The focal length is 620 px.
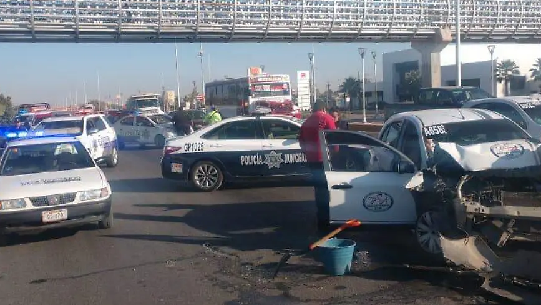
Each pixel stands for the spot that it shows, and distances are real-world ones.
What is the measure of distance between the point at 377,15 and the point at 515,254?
89.5 ft

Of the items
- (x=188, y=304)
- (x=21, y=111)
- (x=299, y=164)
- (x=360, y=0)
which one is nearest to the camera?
(x=188, y=304)

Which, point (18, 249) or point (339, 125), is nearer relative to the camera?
point (18, 249)

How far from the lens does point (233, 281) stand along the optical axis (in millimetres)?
6867

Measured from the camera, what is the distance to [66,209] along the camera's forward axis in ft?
28.9

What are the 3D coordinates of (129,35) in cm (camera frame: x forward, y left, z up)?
(2987, 673, 556)

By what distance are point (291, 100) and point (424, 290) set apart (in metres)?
38.1

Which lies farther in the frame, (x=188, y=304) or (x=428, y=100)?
(x=428, y=100)

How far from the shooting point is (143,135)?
2727 cm

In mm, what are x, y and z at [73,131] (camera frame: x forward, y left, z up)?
(18178, 5683, 607)

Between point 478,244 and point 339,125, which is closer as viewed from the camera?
point 478,244

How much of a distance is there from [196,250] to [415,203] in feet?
9.67

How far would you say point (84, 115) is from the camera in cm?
1910

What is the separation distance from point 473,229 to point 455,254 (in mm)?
441

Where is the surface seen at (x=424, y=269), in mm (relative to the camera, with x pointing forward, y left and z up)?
(6857, -1692, -1284)

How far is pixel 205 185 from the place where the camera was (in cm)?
1351

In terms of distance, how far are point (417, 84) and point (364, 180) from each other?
189 ft

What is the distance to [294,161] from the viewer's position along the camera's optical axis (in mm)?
13281

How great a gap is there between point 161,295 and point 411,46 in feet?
109

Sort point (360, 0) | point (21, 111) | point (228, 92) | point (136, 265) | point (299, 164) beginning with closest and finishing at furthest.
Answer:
point (136, 265)
point (299, 164)
point (360, 0)
point (21, 111)
point (228, 92)

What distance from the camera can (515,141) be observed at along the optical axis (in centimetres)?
761

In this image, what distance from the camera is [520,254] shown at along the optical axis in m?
6.27

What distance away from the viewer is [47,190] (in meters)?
8.87
